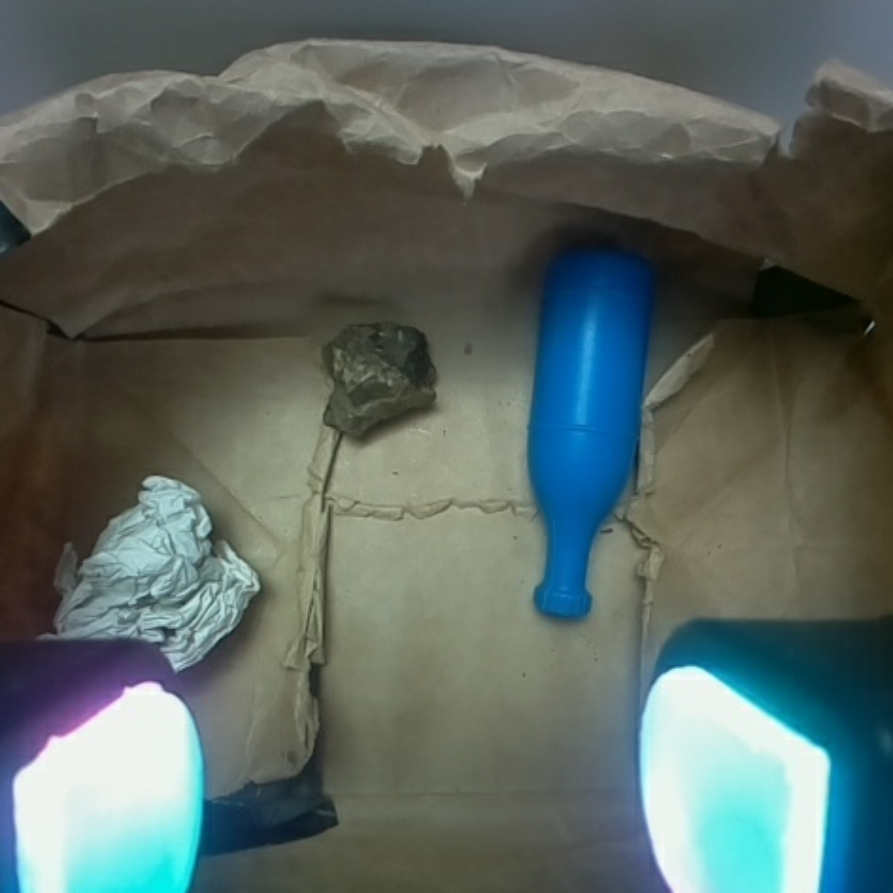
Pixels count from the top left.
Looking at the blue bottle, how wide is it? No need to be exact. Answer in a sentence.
The width across the blue bottle works out to 3 centimetres.
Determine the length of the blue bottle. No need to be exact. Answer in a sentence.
The length of the blue bottle is about 11 centimetres.
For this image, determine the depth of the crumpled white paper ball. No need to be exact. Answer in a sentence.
Relative to the camera, the crumpled white paper ball sits at a depth of 17 centimetres.
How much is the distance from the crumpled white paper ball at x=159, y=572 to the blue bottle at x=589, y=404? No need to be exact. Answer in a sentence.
The crumpled white paper ball and the blue bottle are 13 centimetres apart.
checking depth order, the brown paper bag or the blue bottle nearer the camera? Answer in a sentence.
For the brown paper bag versus the blue bottle, closer to the camera is the brown paper bag.
